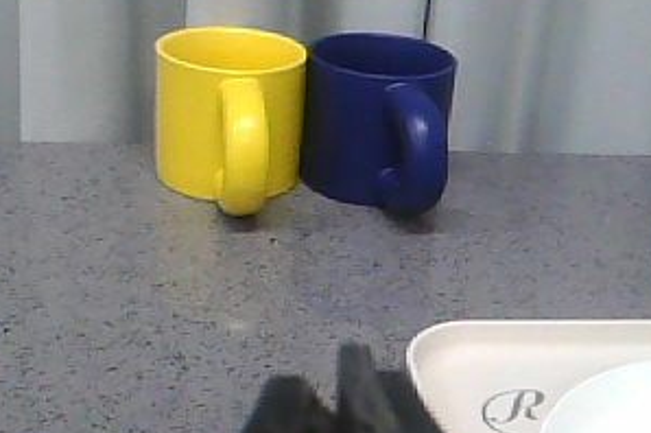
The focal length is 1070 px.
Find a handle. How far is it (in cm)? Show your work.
Location: (409, 184)
Edge pixels: (413, 86), (413, 213)
Span in the image = 213 - 86 = 127 px
Physical span ≈ 7.0 cm
Distance = focal length · physical span / span in the image = 1070 · 7.0 / 127 = 59.0 cm
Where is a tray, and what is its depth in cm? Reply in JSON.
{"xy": [488, 379], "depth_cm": 46.9}
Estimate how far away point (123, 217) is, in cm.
59.5
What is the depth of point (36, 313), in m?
0.496
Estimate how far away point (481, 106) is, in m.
0.711
